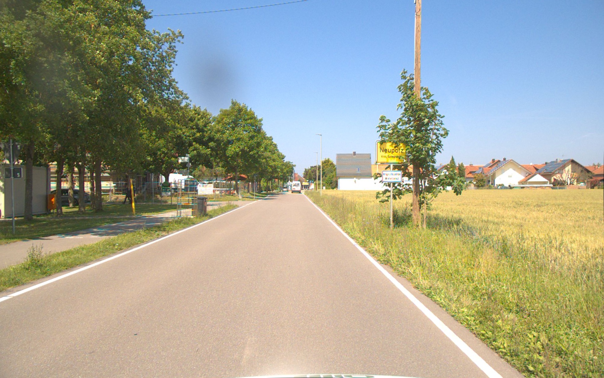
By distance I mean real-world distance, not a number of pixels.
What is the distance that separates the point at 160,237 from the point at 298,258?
21.1 ft

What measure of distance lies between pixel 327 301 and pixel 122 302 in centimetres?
272

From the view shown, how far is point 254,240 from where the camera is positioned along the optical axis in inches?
586

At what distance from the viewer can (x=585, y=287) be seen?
610 cm

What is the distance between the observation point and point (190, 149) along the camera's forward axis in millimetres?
52004

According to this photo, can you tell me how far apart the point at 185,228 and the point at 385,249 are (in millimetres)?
9667

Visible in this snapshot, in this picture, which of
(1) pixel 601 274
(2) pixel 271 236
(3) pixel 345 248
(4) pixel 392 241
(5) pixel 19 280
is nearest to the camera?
(1) pixel 601 274

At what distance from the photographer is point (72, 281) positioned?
8.27m

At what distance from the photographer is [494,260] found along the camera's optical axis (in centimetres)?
968

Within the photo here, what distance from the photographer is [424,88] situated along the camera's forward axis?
1496cm

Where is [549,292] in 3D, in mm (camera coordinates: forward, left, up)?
(6584, -3137, -1313)

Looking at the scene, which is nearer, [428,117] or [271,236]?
[428,117]

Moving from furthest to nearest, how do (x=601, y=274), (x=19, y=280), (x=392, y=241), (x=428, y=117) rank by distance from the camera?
1. (x=428, y=117)
2. (x=392, y=241)
3. (x=19, y=280)
4. (x=601, y=274)

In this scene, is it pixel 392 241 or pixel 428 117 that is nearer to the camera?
pixel 392 241

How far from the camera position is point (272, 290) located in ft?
24.7

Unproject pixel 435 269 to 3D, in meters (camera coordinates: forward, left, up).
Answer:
(8.78, -2.22, -1.38)

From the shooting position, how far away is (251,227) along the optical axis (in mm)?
19137

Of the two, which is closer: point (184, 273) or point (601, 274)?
point (601, 274)

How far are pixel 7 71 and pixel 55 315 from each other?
1271 centimetres

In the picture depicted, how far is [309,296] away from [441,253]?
154 inches

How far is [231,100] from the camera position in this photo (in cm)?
5902

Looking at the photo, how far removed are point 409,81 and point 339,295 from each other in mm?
9900

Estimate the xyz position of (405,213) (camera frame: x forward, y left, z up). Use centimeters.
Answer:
(1816, -352, -94)
